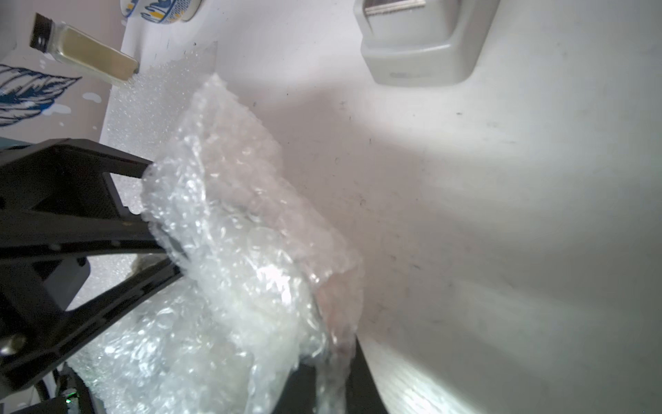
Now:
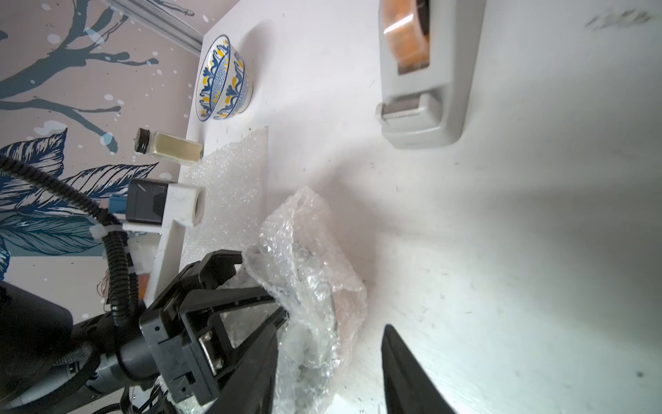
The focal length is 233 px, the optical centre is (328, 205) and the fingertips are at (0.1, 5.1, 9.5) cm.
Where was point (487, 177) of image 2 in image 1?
[501, 138]
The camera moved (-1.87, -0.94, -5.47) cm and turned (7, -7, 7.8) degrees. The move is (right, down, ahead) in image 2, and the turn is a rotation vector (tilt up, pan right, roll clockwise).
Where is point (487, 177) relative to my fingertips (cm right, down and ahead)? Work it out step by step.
In image 1: (501, 138)
Lens distortion: small
With the camera's turn undone = (501, 138) rotated by (-7, 7, -7.8) degrees = (532, 137)
Disparity in x = 532 − 487 = 45 px
Pixels from centre = 532 − 328 = 204 px
Depth = (focal length × move right − pixels from centre × move ahead) ÷ disparity = (233 × (-1.87) − 204 × (-5.47)) ÷ 45 = (-435.71 − (-1115.88)) ÷ 45 = 680.17 ÷ 45 = 15.1 cm
Right of the camera = (x − centre x) × depth ÷ focal length = (487 − 328) × 15.1 ÷ 233 = 10.3 cm
Down from the camera = (y − centre y) × depth ÷ focal length = (177 − 205) × 15.1 ÷ 233 = -1.8 cm
Offset = (right, down, depth) − fingertips = (10.3, -1.8, 15.1) − (0.1, 5.1, 9.5) = (10.2, -6.9, 5.6) cm
Between the fingers? no
